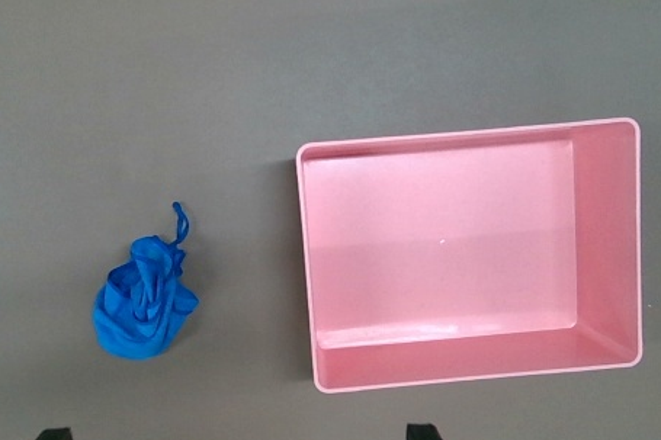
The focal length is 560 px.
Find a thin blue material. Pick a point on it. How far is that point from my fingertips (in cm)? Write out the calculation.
Where the fingertips would meet: pixel (241, 436), depth: about 16.4 cm
Thin blue material: pixel (144, 305), depth: about 57.5 cm
Forward = object depth - fingertip depth = 57.5 - 16.4 = 41.1 cm
Right of the fingertips: about -12.6 cm
Down from the fingertips: about 1.6 cm
Total distance = sqrt(forward^2 + right^2 + down^2) = sqrt(41.1^2 + (-12.6)^2 + 1.6^2) = 43.0 cm
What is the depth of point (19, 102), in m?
0.602
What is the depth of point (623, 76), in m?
0.597
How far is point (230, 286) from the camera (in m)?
0.629
